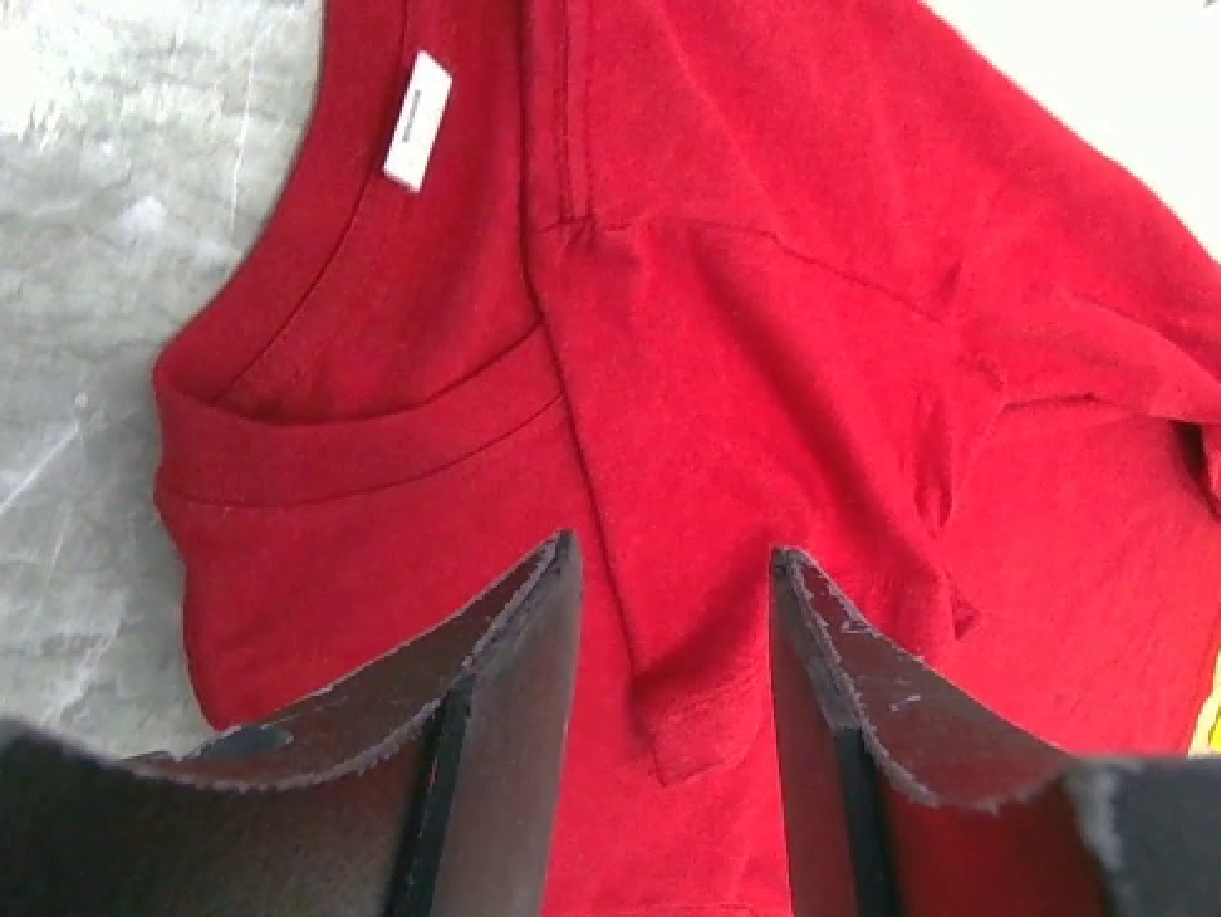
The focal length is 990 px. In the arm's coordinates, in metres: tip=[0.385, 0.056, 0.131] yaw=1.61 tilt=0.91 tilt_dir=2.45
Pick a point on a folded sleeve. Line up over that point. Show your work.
Folded sleeve: pixel (744, 594)
Where the gripper would land: (380, 431)
Offset right in the picture ≈ 0.121 m
Offset up in the picture ≈ -0.075 m
Picture right, in the arm's axes = (cos(yaw), sin(yaw)) = (cos(1.61), sin(1.61)) = (-0.039, 0.999)
Picture up, in the arm's axes = (-sin(yaw), cos(yaw)) = (-0.999, -0.039)
Move = offset right · picture right + offset up · picture up = 0.121 · (-0.039, 0.999) + (-0.075) · (-0.999, -0.039) = (0.070, 0.124) m
Goal = tip + move = (0.385, 0.056) + (0.070, 0.124) = (0.455, 0.180) m
Length of the move = √(0.070² + 0.124²) = 0.142 m
Lined up already (within 0.02 m)? 0.142 ≥ 0.02, so no
